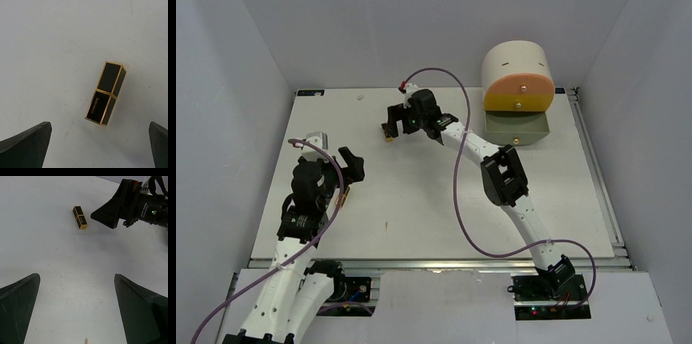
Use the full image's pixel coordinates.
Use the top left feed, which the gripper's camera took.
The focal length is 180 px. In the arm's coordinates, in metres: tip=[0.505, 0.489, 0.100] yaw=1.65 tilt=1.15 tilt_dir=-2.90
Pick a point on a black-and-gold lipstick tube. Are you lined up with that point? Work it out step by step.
Black-and-gold lipstick tube: pixel (106, 92)
Spot straight below the gripper: (120, 134)
Gap right in the image ≈ -0.009 m
Gap up in the image ≈ 0.046 m
Image right, in the arm's axes = (cos(yaw), sin(yaw)) = (cos(1.65), sin(1.65)) = (-0.079, 0.997)
Image up, in the arm's axes = (-sin(yaw), cos(yaw)) = (-0.997, -0.079)
Move = gap right · image right + gap up · image up = -0.009 · (-0.079, 0.997) + 0.046 · (-0.997, -0.079) = (-0.045, -0.013) m
New position = tip + move = (0.505, 0.489) + (-0.045, -0.013) = (0.460, 0.476) m
Distance to move = √((-0.045)² + (-0.013)²) = 0.047 m
Lined up (within 0.02 m)? 0.047 ≥ 0.02, so no
